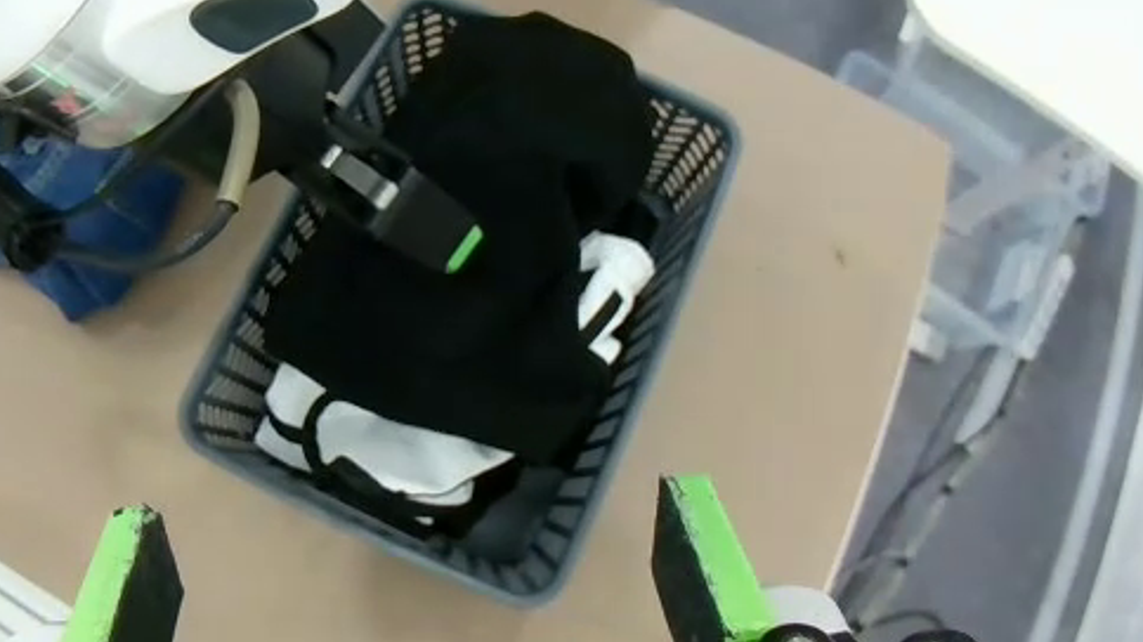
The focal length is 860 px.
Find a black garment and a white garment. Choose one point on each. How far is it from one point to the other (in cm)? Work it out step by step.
Black garment: at (525, 119), depth ≈ 40.1 cm
White garment: at (423, 463), depth ≈ 44.1 cm
Gap in the image plane ≈ 17.8 cm
Depth gap = 44.1 − 40.1 = 4.0 cm
Straight-line distance = √(gap in the image plane² + depth gap²) = √(17.8² + 4.0²) = 18.2 cm
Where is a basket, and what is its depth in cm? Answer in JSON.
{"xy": [693, 133], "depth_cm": 50.7}
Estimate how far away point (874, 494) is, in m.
1.434
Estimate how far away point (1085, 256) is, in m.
1.505
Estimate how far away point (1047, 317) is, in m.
1.417
